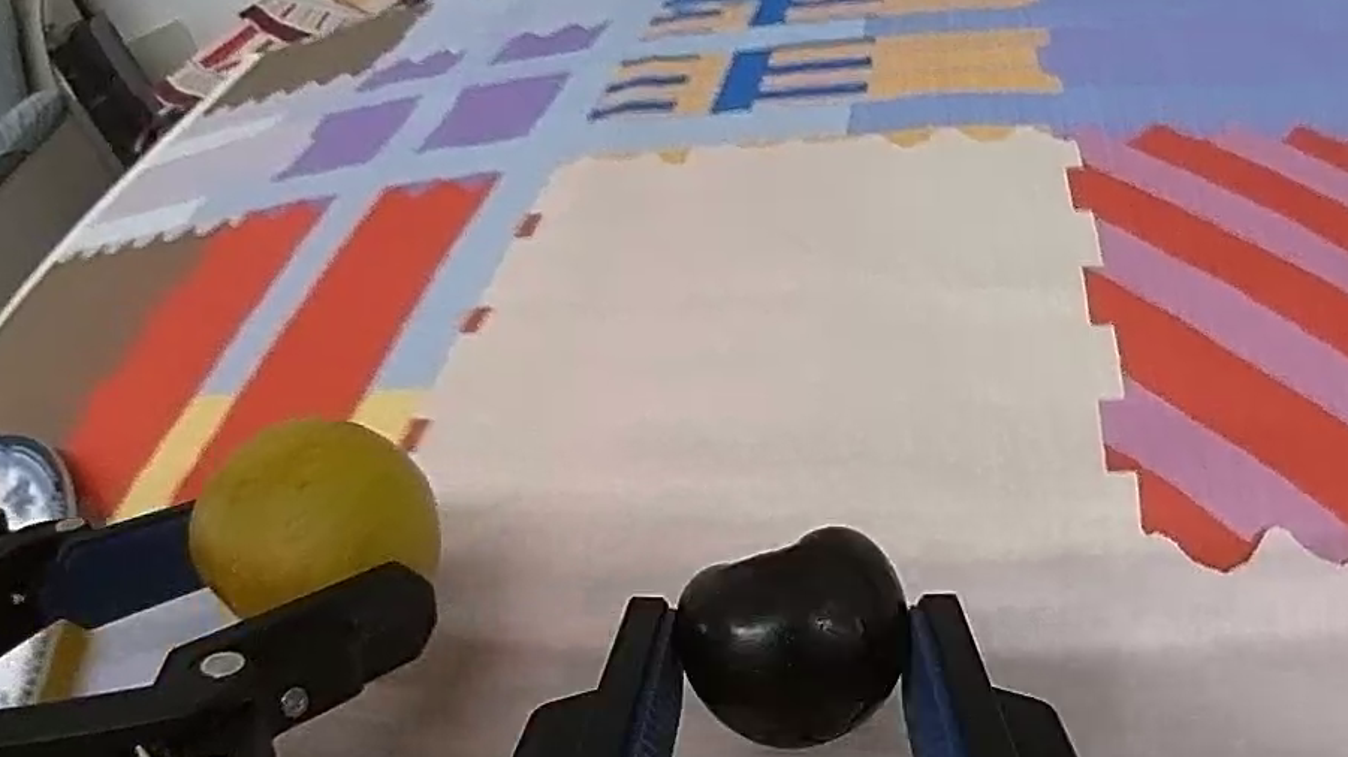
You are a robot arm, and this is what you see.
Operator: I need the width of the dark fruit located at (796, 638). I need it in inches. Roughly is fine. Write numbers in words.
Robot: one inch
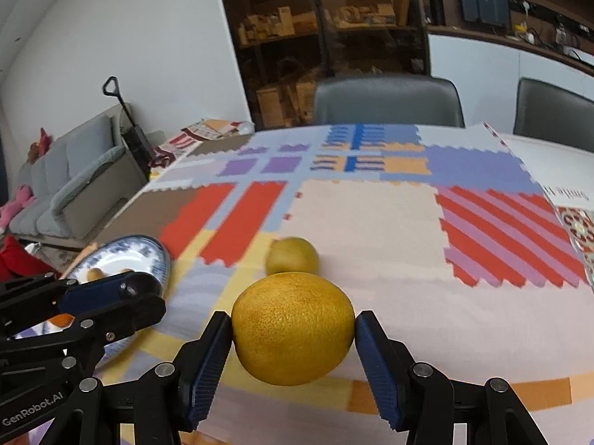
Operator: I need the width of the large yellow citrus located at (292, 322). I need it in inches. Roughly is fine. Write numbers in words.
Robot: two inches
